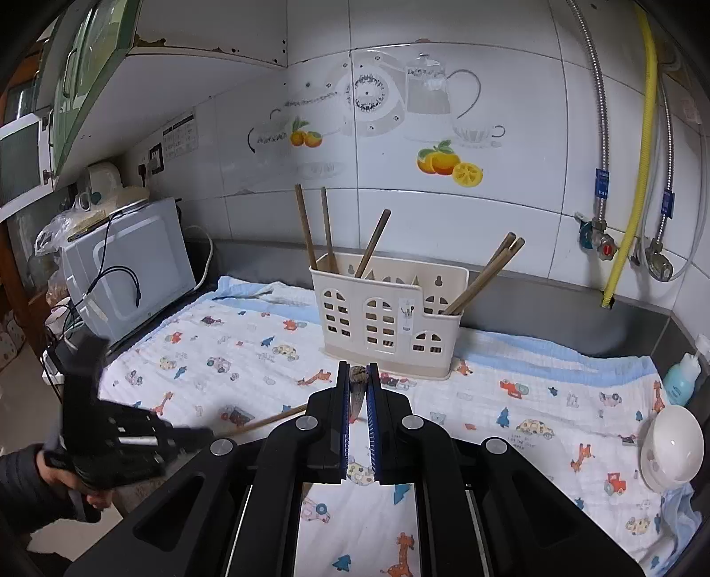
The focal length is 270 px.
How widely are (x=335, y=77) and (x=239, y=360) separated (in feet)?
1.595

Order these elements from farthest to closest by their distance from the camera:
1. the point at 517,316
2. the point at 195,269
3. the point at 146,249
the point at 195,269 > the point at 146,249 > the point at 517,316

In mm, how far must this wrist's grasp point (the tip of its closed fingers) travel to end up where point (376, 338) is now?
225

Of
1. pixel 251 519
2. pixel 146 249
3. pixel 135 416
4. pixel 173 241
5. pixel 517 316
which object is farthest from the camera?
pixel 173 241

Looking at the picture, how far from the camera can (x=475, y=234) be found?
384 millimetres

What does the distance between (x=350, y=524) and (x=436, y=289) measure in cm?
29.5

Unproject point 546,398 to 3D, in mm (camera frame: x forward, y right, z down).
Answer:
(295, 268, 134)

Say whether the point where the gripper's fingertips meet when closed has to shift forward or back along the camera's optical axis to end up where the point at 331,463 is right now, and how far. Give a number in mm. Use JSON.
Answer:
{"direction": "back", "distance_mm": 66}

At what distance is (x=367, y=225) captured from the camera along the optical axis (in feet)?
1.482

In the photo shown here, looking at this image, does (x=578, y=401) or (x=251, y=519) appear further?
(x=578, y=401)

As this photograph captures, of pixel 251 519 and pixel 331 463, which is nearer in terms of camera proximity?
pixel 251 519

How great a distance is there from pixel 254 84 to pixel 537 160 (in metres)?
0.514

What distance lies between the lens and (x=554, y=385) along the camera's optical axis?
0.312m

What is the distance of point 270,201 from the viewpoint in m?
0.502

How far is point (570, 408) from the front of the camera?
26.8cm

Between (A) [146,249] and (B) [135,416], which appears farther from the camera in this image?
(A) [146,249]

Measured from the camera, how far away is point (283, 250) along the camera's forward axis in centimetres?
51.1

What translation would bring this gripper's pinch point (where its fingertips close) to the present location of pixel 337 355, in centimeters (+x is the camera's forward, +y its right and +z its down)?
(27.6, -2.6, 4.4)

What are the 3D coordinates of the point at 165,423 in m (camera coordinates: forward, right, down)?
(0.206, -0.190, 0.122)

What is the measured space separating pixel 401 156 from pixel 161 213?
1.703ft

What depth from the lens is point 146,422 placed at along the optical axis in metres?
0.192

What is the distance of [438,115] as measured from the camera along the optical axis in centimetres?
31.4

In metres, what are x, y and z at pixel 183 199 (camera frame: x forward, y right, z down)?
(0.601, -0.464, -0.281)

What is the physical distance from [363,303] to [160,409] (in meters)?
0.337

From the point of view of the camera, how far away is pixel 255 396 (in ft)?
1.120

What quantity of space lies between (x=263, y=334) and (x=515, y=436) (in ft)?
1.375

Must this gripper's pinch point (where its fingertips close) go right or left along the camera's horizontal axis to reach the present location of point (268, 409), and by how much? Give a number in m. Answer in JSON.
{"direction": "left", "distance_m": 0.112}
